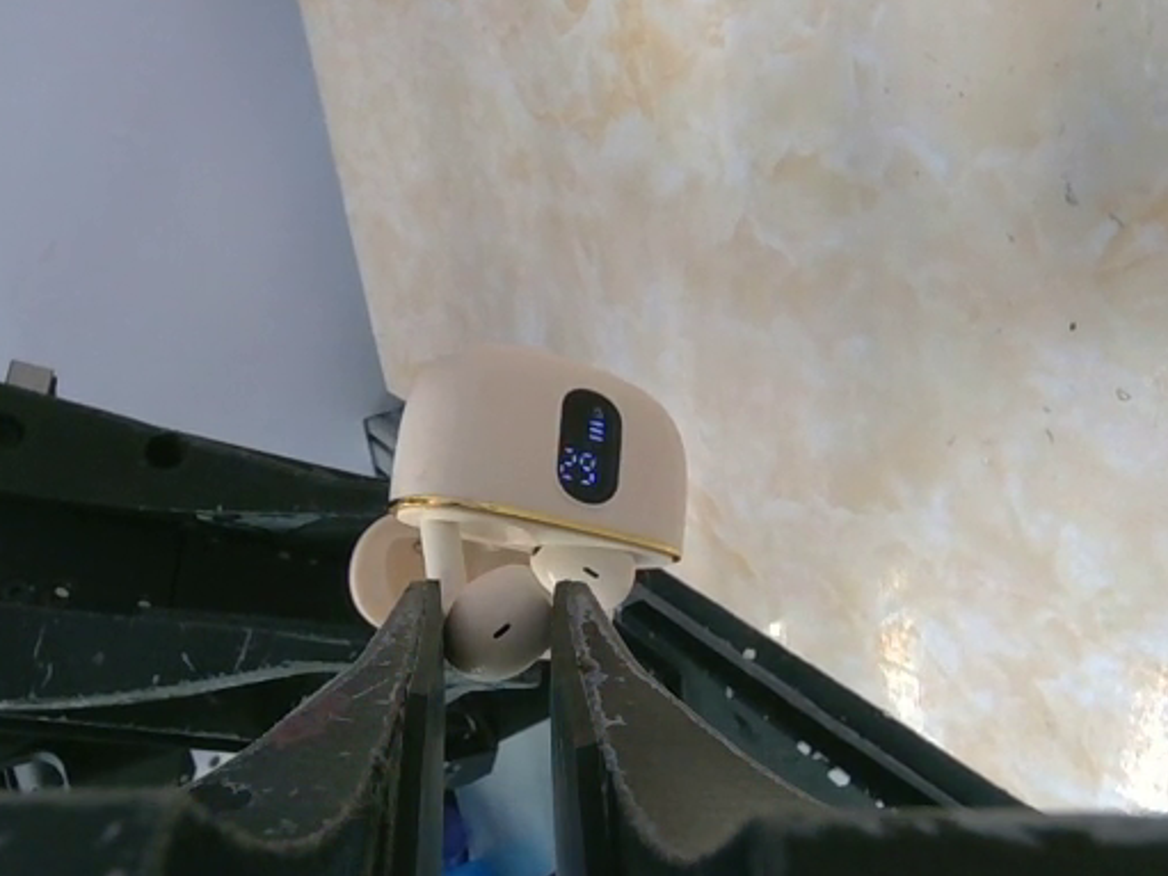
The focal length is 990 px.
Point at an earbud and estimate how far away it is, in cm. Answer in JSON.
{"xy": [494, 620], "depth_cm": 14.1}
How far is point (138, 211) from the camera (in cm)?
65.8
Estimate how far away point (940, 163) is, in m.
0.244
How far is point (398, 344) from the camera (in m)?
0.664
